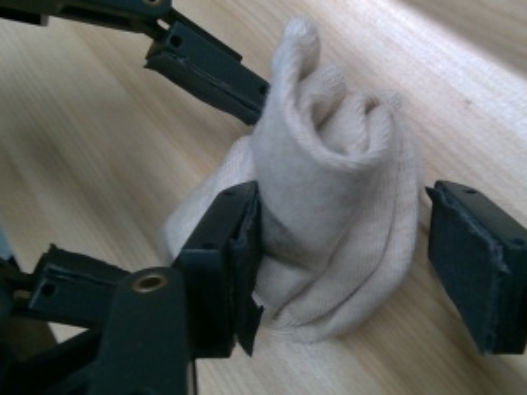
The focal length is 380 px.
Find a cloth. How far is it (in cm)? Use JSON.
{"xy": [334, 202], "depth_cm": 7.5}
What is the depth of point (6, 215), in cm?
16.4
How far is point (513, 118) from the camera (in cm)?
11.0
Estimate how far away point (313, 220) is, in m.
0.078
